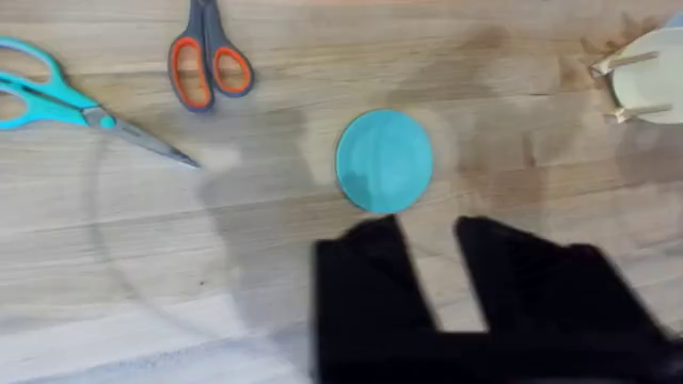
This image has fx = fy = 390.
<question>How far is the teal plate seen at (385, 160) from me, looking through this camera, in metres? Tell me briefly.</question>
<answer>The teal plate seen at (385, 160) sits about 0.436 metres away.</answer>
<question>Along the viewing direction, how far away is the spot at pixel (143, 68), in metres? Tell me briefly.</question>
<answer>That's 0.370 metres.</answer>
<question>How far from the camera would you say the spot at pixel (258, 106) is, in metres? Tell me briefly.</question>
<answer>The camera is 0.401 metres from the spot at pixel (258, 106).</answer>
